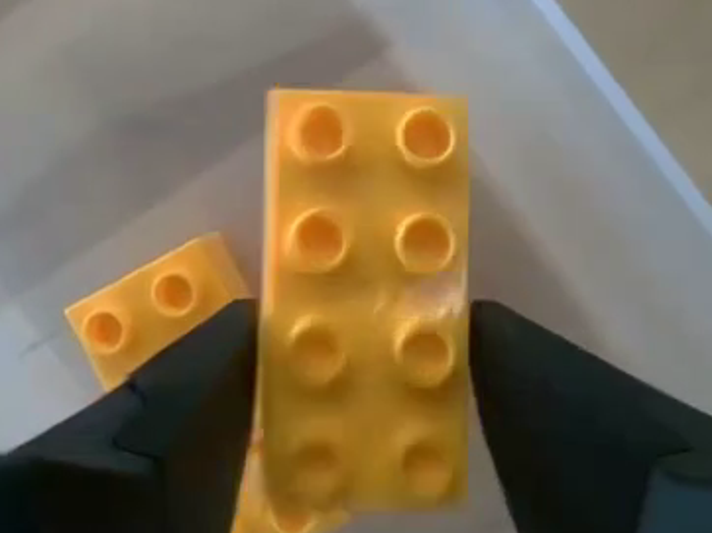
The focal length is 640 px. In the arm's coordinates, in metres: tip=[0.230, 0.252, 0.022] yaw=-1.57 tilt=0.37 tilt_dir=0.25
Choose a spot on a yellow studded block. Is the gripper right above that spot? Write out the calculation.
Yellow studded block: at (364, 229)
Spot straight below the gripper: (373, 333)
Gap right in the picture ~ -0.001 m
Gap up in the picture ~ 0.018 m
Picture right, in the arm's axes = (cos(yaw), sin(yaw)) = (cos(-1.57), sin(-1.57)) = (0.001, -1.000)
Picture up, in the arm's axes = (-sin(yaw), cos(yaw)) = (1.000, 0.001)
Move = gap right * picture right + gap up * picture up = -0.001 * (0.001, -1.000) + 0.018 * (1.000, 0.001) = (0.018, 0.001) m
Goal = tip + move = (0.230, 0.252) + (0.018, 0.001) = (0.248, 0.253) m
Distance to move = sqrt(0.018**2 + 0.001**2) = 0.018 m
Lined up (within 0.02 m)? 0.018 < 0.02, so yes
